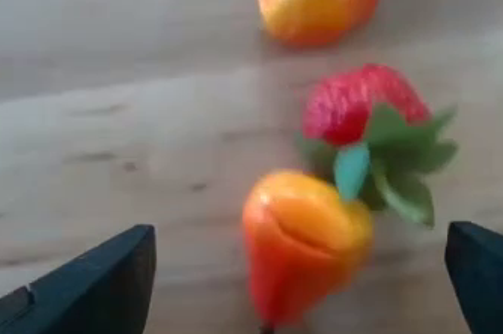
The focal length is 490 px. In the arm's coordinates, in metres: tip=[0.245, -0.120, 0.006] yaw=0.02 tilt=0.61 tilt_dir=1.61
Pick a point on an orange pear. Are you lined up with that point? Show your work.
Orange pear: at (300, 247)
Spot straight below the gripper: (310, 238)
Gap right in the picture ≈ -0.002 m
Gap up in the picture ≈ -0.002 m
Picture right, in the arm's axes = (cos(yaw), sin(yaw)) = (cos(0.02), sin(0.02)) = (1.000, 0.020)
Picture up, in the arm's axes = (-sin(yaw), cos(yaw)) = (-0.020, 1.000)
Move = gap right · picture right + gap up · picture up = -0.002 · (1.000, 0.020) + (-0.002) · (-0.020, 1.000) = (-0.002, -0.002) m
New position = tip + move = (0.245, -0.120) + (-0.002, -0.002) = (0.243, -0.122) m
Length of the move = √((-0.002)² + (-0.002)²) = 0.003 m
Lined up (within 0.02 m)? 0.003 < 0.02, so yes
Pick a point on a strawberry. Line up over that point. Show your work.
Strawberry: at (368, 128)
Spot straight below the gripper: (310, 238)
Gap right in the picture ≈ 0.012 m
Gap up in the picture ≈ 0.024 m
Picture right, in the arm's axes = (cos(yaw), sin(yaw)) = (cos(0.02), sin(0.02)) = (1.000, 0.020)
Picture up, in the arm's axes = (-sin(yaw), cos(yaw)) = (-0.020, 1.000)
Move = gap right · picture right + gap up · picture up = 0.012 · (1.000, 0.020) + 0.024 · (-0.020, 1.000) = (0.012, 0.024) m
New position = tip + move = (0.245, -0.120) + (0.012, 0.024) = (0.257, -0.096) m
Length of the move = √(0.012² + 0.024²) = 0.027 m
Lined up before moving (within 0.02 m)? 0.027 ≥ 0.02, so no
